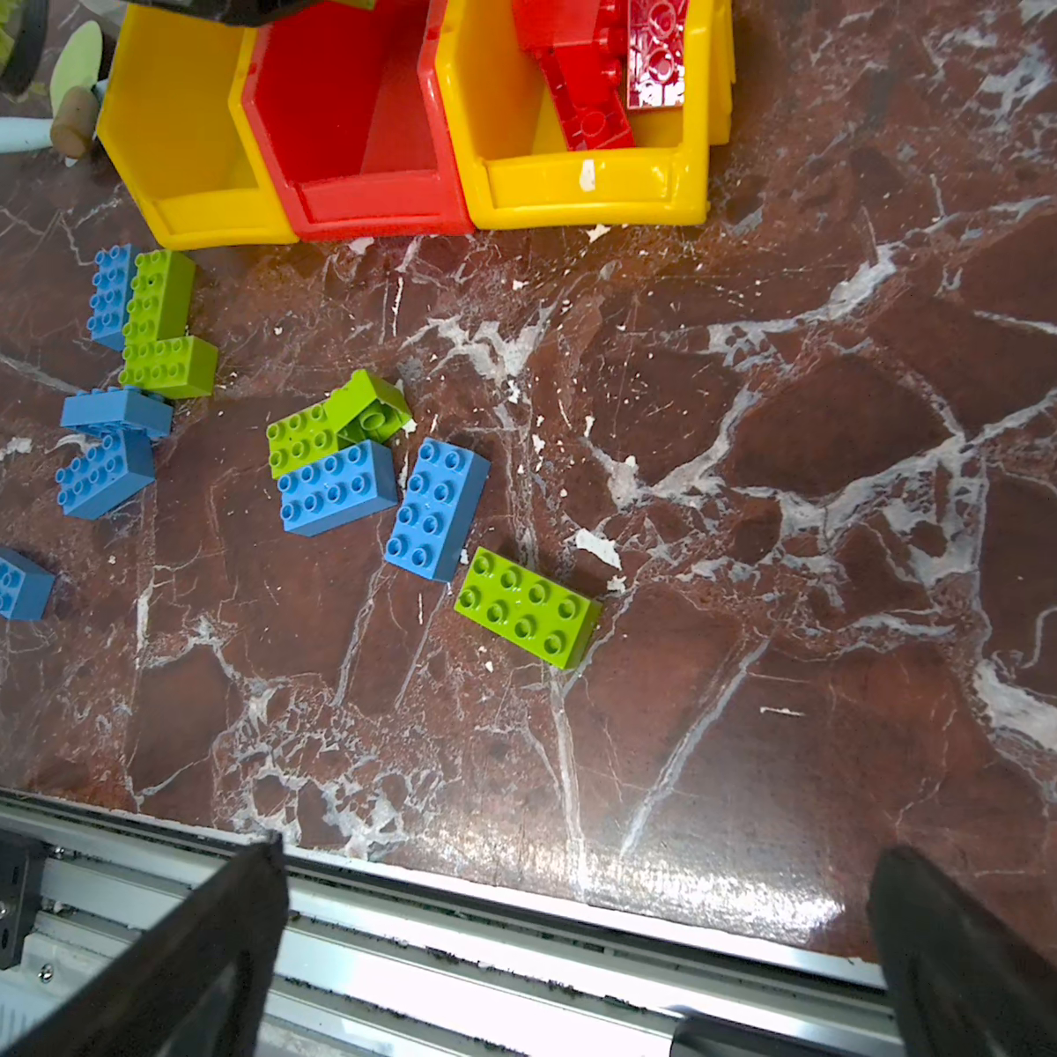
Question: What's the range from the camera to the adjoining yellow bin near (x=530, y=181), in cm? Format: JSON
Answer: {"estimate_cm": 28.4}

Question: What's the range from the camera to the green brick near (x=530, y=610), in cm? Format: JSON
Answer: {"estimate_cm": 27.5}

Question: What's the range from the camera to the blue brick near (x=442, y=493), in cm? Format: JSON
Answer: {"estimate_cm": 30.1}

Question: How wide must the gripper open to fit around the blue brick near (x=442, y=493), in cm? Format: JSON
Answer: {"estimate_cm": 3.7}

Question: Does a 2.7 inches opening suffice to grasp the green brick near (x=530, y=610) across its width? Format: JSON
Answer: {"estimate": true}

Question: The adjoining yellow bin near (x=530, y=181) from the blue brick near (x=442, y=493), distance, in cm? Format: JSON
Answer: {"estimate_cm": 14.7}

